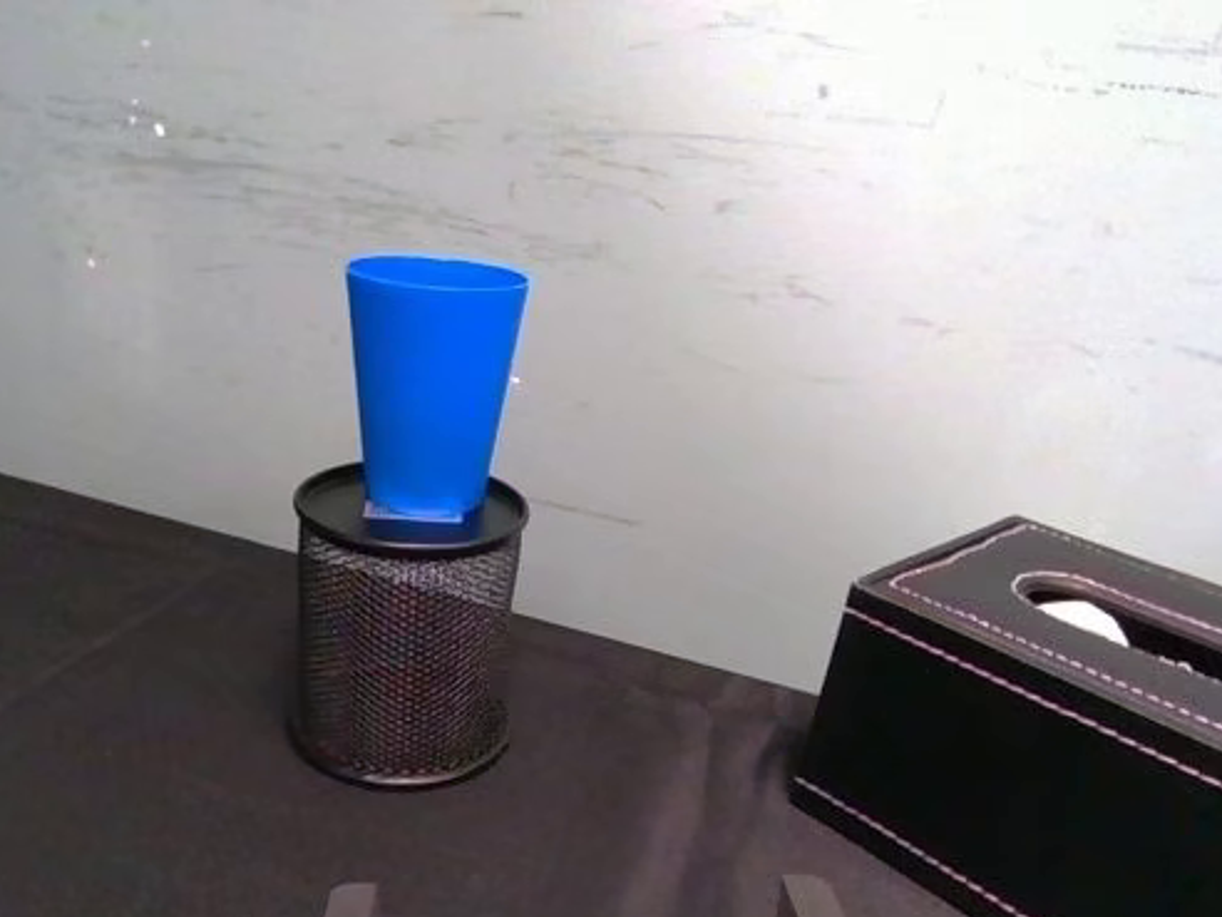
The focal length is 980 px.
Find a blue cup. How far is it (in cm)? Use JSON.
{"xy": [435, 324], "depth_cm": 31.0}
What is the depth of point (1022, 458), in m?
0.60
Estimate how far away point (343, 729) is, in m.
0.35
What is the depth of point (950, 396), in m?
0.60
